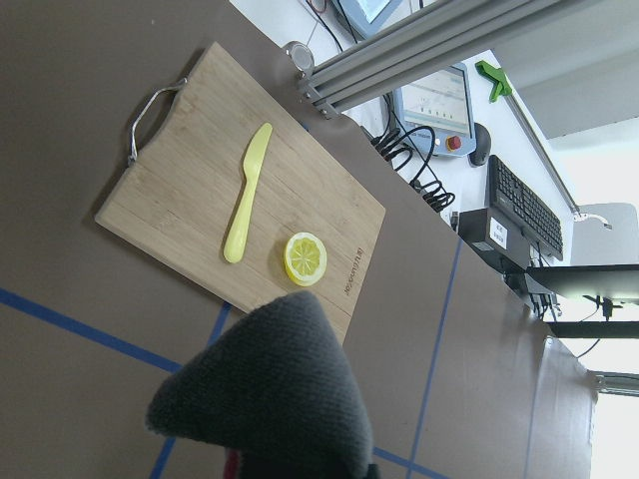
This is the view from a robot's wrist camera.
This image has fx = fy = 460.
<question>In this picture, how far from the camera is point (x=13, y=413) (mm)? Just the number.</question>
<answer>355</answer>
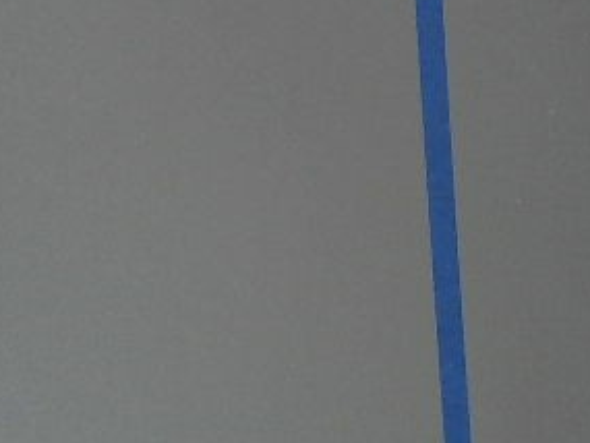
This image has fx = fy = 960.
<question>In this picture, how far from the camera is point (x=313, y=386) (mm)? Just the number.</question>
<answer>365</answer>
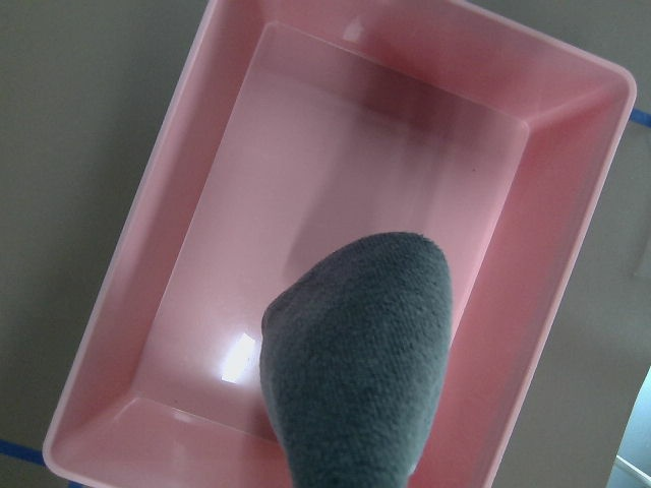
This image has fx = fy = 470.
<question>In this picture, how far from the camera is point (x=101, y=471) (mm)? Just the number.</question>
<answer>265</answer>
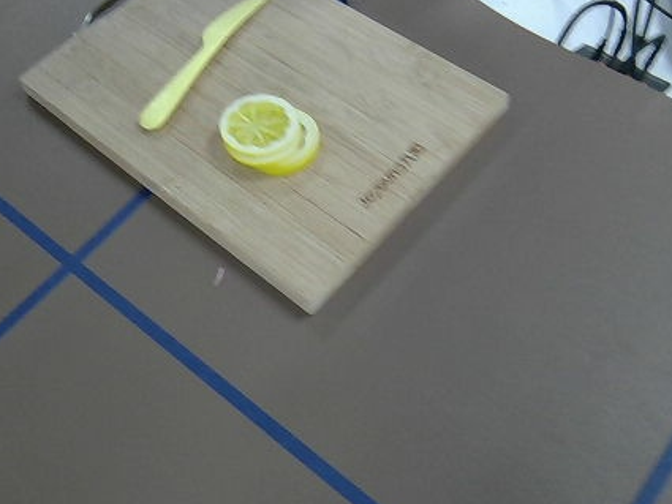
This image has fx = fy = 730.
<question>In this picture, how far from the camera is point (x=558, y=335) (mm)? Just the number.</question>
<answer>494</answer>
